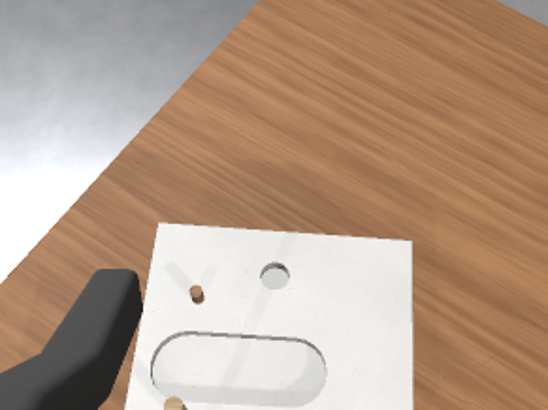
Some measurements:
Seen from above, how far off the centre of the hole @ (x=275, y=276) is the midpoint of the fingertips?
5.0 cm
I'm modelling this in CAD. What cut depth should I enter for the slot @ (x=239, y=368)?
0.5 cm
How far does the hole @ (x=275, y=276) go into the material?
0.6 cm
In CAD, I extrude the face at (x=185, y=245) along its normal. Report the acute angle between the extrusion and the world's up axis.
0°
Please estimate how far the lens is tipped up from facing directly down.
26°
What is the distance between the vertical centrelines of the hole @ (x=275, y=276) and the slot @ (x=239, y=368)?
3.7 cm
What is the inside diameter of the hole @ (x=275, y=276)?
1.1 cm
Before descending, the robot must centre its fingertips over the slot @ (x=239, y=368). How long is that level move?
3.5 cm
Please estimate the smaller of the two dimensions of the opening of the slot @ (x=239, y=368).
2.5 cm
